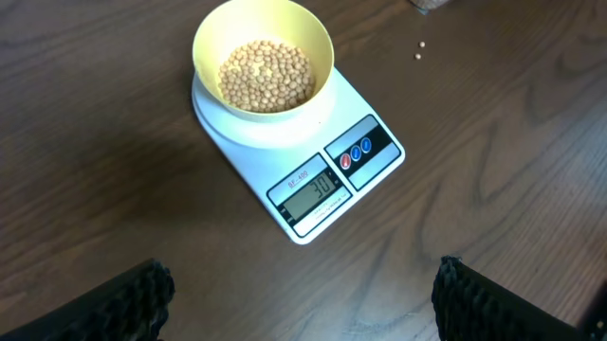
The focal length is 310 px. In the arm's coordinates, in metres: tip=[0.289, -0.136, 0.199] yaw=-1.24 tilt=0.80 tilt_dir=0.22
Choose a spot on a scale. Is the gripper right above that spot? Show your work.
Scale: pixel (237, 142)
Going straight down, the gripper lands at: (279, 278)
Offset right in the picture ≈ -0.044 m
Offset up in the picture ≈ 0.121 m
Picture right, in the arm's axes = (cos(yaw), sin(yaw)) = (cos(-1.24), sin(-1.24)) = (0.325, -0.946)
Picture up, in the arm's axes = (-sin(yaw), cos(yaw)) = (0.946, 0.325)
Move = offset right × picture right + offset up × picture up = -0.044 × (0.325, -0.946) + 0.121 × (0.946, 0.325) = (0.100, 0.081) m
New position = tip + move = (0.289, -0.136) + (0.100, 0.081) = (0.389, -0.055) m
Distance to move = √(0.100² + 0.081²) = 0.129 m
Lined up (within 0.02 m)? 0.129 ≥ 0.02, so no
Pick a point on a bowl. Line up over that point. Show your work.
Bowl: pixel (228, 23)
Going straight down, the gripper lands at: (279, 278)
Offset right in the picture ≈ -0.056 m
Offset up in the picture ≈ 0.218 m
Picture right, in the arm's axes = (cos(yaw), sin(yaw)) = (cos(-1.24), sin(-1.24)) = (0.325, -0.946)
Picture up, in the arm's axes = (-sin(yaw), cos(yaw)) = (0.946, 0.325)
Move = offset right × picture right + offset up × picture up = -0.056 × (0.325, -0.946) + 0.218 × (0.946, 0.325) = (0.188, 0.124) m
New position = tip + move = (0.289, -0.136) + (0.188, 0.124) = (0.477, -0.012) m
Distance to move = √(0.188² + 0.124²) = 0.225 m
Lined up before moving (within 0.02 m)? 0.225 ≥ 0.02, so no
